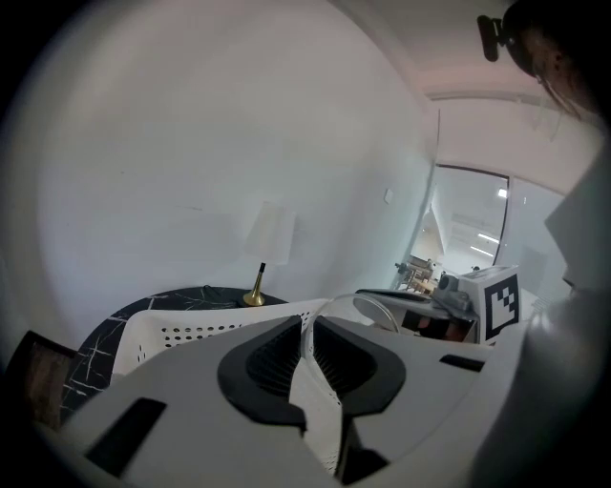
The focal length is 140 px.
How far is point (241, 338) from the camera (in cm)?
6.7
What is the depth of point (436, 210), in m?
2.292
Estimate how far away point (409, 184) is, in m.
1.067
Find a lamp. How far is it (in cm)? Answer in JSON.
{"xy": [270, 237], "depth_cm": 43.3}
